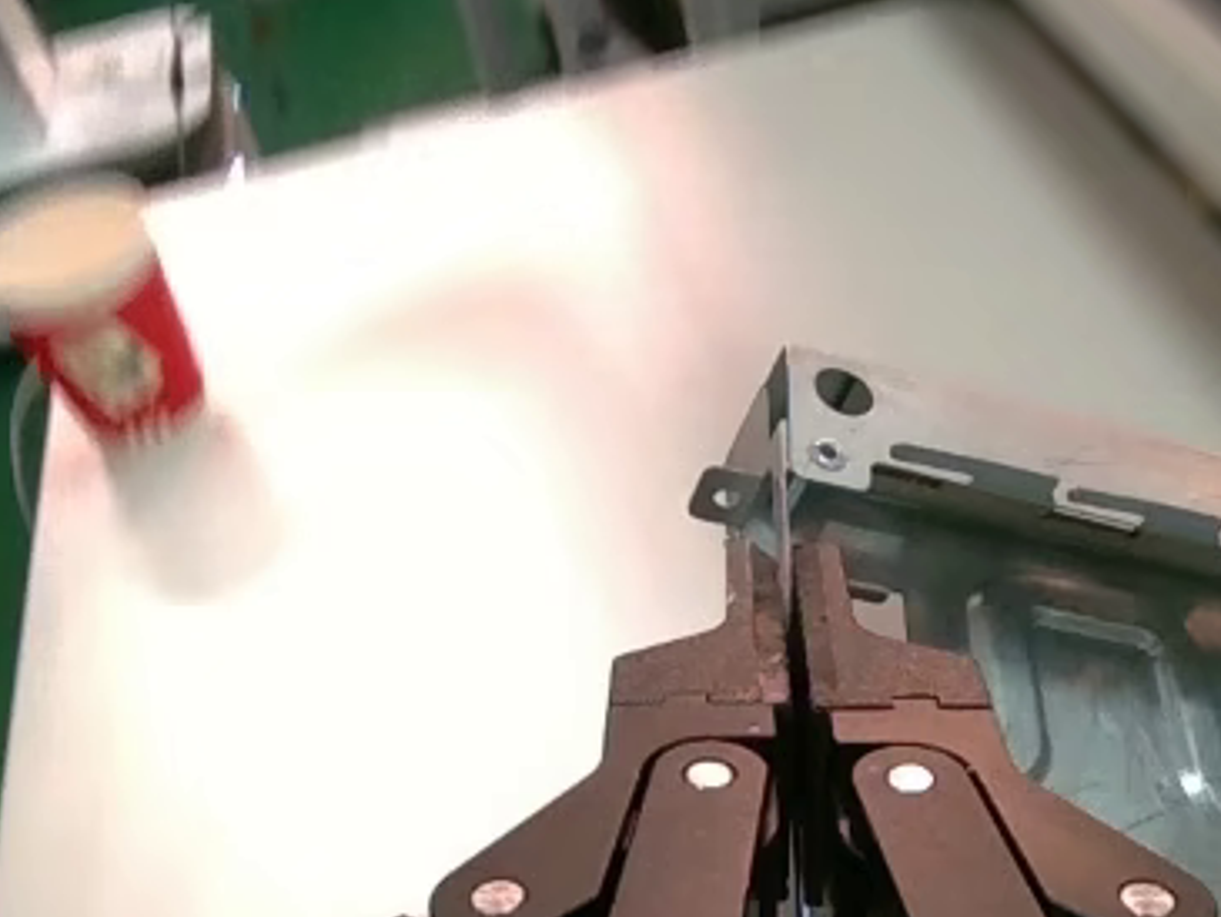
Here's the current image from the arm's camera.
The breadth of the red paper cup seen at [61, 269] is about 7.0 centimeters.
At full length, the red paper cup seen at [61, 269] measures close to 12.2 centimeters.
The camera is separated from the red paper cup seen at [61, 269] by 65.6 centimeters.
